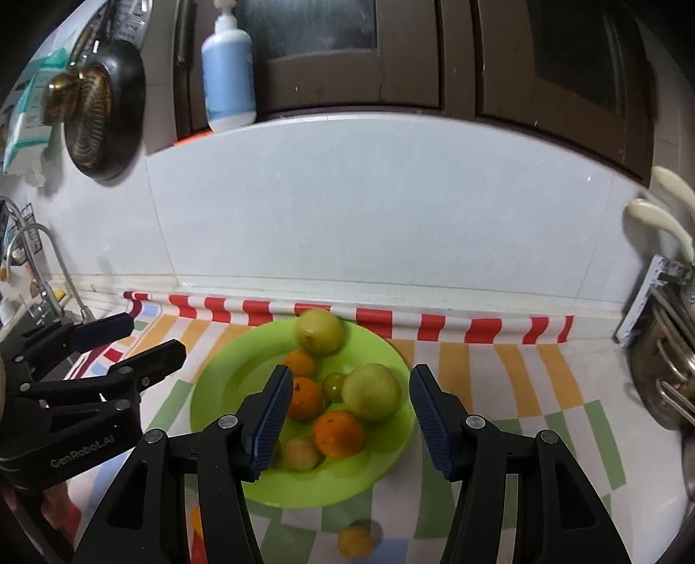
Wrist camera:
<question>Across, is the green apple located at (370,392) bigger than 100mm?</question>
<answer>No</answer>
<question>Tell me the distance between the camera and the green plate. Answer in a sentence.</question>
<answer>The estimated depth of the green plate from the camera is 264mm.</answer>
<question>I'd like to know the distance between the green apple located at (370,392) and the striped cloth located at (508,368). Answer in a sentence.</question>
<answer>Going straight from the green apple located at (370,392) to the striped cloth located at (508,368) covers 181mm.</answer>
